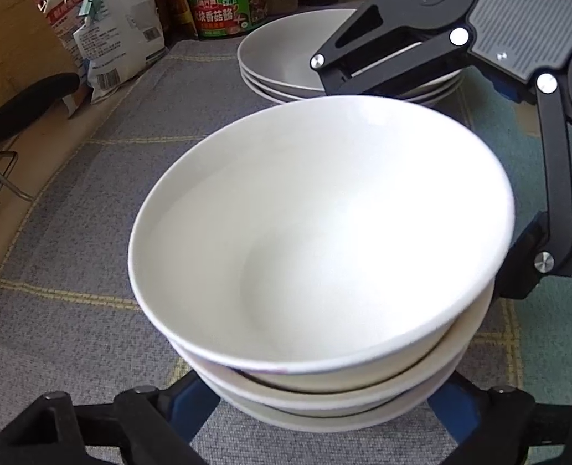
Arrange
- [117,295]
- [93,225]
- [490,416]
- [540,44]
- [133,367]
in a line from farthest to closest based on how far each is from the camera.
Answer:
[93,225] > [117,295] > [133,367] > [540,44] > [490,416]

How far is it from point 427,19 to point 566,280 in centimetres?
15.4

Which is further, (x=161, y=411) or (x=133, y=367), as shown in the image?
(x=133, y=367)

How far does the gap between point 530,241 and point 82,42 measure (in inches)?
15.86

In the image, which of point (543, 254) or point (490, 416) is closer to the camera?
point (490, 416)

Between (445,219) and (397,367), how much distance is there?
0.059 meters

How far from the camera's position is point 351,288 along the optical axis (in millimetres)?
133

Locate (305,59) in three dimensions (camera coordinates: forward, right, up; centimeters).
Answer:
(33.8, 1.4, 15.1)

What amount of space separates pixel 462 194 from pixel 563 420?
72 mm

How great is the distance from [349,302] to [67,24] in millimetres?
430

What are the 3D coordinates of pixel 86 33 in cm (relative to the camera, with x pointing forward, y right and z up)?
(33.9, -19.9, 19.7)

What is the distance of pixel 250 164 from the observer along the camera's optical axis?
0.150 meters

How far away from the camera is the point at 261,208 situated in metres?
0.151

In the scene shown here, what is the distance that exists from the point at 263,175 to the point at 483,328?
0.123 meters

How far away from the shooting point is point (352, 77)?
0.165 meters

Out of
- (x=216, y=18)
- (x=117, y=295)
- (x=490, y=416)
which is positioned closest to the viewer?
(x=490, y=416)

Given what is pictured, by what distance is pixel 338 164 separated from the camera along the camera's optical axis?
0.152 m

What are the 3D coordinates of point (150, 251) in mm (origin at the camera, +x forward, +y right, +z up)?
(116, -39, -5)

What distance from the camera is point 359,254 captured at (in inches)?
5.59

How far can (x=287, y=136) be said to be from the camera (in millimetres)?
151

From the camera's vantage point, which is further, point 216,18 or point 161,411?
point 216,18

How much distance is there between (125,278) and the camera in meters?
0.220

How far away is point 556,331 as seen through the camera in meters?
0.168
